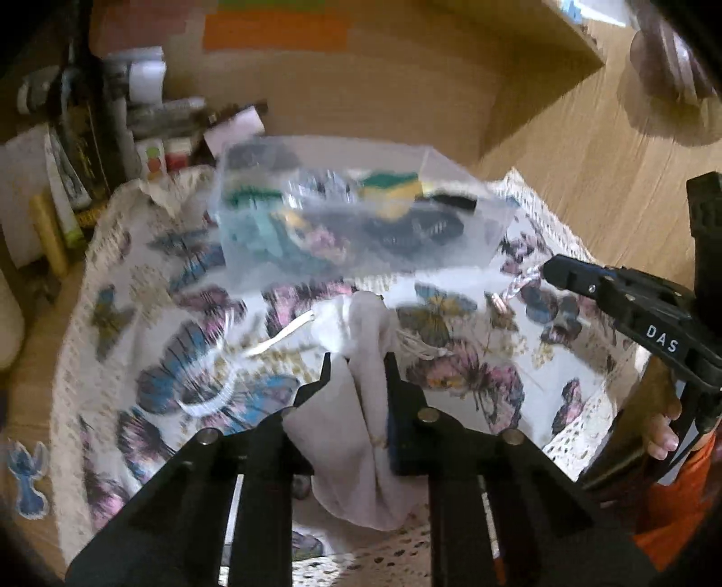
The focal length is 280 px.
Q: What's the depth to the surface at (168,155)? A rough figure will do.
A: Around 0.22 metres.
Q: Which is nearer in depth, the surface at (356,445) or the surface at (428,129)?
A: The surface at (356,445).
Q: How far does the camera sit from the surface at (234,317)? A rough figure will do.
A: Around 0.17 metres.
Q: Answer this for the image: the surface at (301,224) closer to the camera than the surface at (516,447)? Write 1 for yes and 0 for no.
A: 0
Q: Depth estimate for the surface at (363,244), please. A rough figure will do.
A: Around 0.20 metres.
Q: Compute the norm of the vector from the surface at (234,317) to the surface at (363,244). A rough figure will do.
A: Around 0.11 metres.
